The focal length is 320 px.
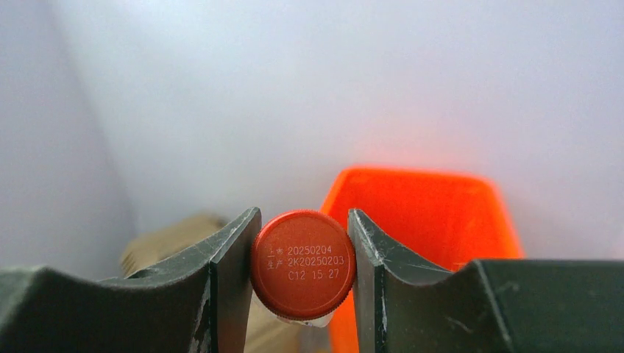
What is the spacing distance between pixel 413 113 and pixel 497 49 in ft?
0.57

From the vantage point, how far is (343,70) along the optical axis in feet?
2.07

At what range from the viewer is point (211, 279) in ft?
0.26

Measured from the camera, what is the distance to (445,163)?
65.4cm

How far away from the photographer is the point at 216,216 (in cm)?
80.9

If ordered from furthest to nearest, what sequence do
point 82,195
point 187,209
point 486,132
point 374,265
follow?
point 187,209
point 82,195
point 486,132
point 374,265

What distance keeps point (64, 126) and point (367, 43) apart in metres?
0.71

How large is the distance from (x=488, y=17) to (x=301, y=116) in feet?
1.27

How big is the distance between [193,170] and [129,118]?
0.21 m

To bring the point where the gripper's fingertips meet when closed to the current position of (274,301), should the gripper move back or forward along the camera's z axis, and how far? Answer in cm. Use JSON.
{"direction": "back", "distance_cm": 4.1}

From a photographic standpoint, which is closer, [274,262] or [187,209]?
[274,262]

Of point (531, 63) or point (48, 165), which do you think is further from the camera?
point (48, 165)

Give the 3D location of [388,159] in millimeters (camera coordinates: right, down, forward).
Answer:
(152, -34, 684)

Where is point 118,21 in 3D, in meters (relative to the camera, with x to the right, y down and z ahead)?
(-0.452, -0.347, 0.714)

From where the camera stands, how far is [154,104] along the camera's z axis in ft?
2.58

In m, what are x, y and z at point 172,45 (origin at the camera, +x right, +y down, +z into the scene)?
(-0.322, -0.288, 0.703)

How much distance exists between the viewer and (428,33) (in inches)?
22.14

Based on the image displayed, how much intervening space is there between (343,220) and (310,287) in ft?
1.59

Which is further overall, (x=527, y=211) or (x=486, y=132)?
(x=527, y=211)

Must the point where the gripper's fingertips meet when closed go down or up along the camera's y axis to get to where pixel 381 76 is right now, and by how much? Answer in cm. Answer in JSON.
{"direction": "up", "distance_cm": 21.0}

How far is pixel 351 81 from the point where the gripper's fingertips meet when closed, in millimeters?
533

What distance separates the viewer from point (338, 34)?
0.60 meters

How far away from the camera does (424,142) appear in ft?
2.12

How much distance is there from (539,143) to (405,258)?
639mm

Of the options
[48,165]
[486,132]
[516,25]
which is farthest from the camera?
[48,165]

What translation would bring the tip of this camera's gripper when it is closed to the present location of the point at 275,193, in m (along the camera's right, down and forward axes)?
(-0.101, 0.028, 0.657)

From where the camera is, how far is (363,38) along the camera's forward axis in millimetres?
596
